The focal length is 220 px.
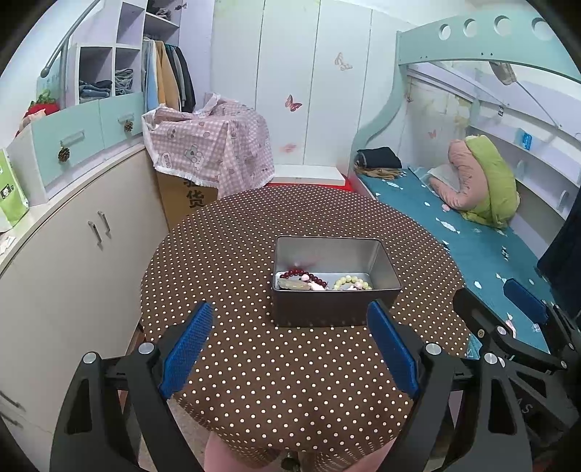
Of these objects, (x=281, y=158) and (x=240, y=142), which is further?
(x=281, y=158)

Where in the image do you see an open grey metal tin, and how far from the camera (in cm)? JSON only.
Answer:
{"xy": [336, 312], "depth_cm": 24.5}

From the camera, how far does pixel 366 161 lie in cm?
148.8

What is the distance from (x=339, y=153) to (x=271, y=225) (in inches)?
60.40

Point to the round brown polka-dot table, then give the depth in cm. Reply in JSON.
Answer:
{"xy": [254, 381], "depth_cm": 20.3}

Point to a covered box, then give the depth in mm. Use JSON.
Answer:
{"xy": [211, 153], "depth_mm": 916}

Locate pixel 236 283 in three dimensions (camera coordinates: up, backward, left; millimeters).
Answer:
(-58, -316, 80)

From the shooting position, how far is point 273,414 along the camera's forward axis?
0.17 meters

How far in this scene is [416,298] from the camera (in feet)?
0.98

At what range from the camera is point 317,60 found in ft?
4.07

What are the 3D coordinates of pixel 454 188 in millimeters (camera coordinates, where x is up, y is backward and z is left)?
(388, -1250, -1151)

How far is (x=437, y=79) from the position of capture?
3.939 feet

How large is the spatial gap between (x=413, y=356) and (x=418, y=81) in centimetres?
208.0

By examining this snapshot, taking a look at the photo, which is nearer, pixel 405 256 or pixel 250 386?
pixel 250 386

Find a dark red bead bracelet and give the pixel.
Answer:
(303,275)

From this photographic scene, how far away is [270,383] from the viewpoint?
20.3 cm

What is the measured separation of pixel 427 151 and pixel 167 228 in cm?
215.9

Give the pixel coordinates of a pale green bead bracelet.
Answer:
(348, 279)

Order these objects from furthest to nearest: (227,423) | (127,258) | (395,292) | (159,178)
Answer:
(159,178)
(127,258)
(395,292)
(227,423)

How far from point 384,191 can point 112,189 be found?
149.0 cm

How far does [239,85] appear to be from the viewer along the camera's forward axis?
4.392 feet

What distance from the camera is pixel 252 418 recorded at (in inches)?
6.63
